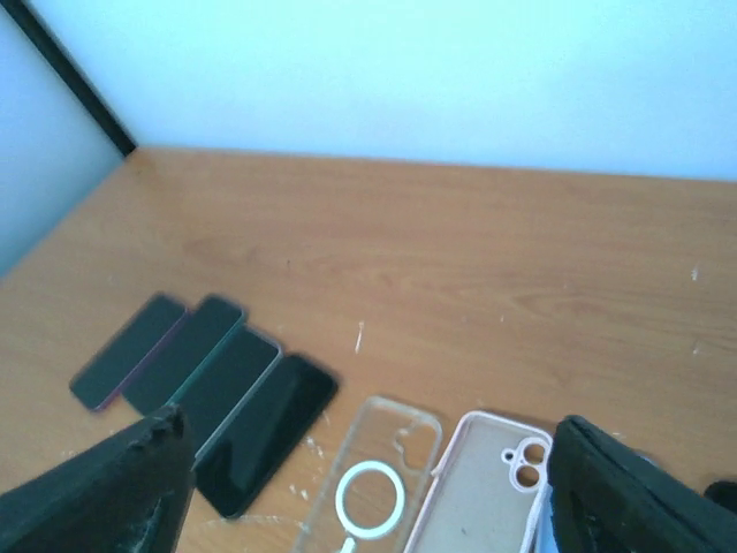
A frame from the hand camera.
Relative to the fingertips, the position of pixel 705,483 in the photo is lower.
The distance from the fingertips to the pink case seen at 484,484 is 27.9 cm.
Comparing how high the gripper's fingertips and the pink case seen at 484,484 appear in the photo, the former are higher.
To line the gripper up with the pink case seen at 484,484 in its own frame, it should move 8.2 cm to the right and 21.8 cm down.
